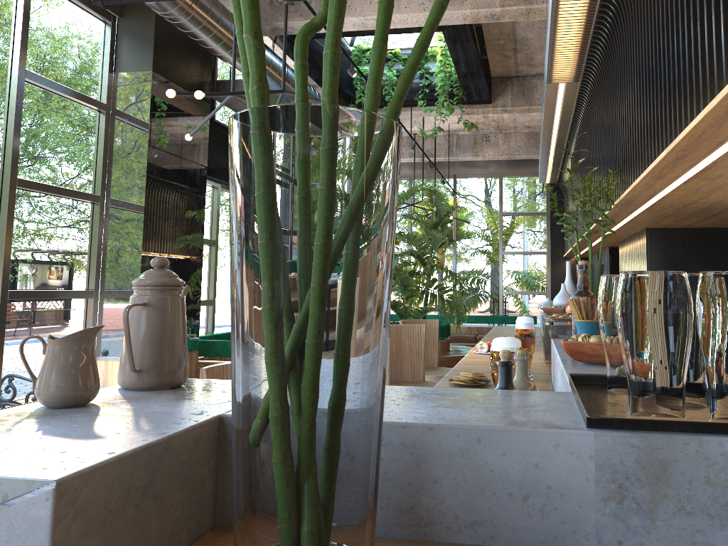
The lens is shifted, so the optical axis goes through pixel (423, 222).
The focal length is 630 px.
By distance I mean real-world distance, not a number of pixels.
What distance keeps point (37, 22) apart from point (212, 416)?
512cm

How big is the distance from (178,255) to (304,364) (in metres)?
5.79

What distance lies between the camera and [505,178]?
13.3m

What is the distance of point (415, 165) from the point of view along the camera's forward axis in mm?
13505

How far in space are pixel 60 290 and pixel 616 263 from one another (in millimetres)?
7319

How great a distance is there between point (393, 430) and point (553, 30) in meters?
1.82

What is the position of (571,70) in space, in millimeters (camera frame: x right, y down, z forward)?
(627, -649, 2697)

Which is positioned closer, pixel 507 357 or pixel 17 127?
pixel 507 357

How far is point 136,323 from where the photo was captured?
43.5 inches

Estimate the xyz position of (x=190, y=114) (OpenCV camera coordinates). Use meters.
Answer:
(-2.30, -1.07, 6.20)

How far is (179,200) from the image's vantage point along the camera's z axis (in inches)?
236

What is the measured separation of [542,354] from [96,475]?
280 centimetres

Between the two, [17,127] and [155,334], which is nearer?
[155,334]

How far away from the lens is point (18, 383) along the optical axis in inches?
183

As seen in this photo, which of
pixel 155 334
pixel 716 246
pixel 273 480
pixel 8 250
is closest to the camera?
pixel 273 480

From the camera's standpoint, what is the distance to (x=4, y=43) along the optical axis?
455 centimetres

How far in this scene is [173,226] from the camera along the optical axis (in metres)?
5.89

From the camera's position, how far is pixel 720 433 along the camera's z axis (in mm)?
802

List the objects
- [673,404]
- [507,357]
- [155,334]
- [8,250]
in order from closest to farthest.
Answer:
[673,404], [155,334], [507,357], [8,250]

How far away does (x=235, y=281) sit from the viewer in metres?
0.67

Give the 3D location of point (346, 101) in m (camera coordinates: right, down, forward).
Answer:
(-1.12, -1.74, 9.06)

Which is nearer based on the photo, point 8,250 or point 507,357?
point 507,357

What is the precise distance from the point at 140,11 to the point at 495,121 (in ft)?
23.3
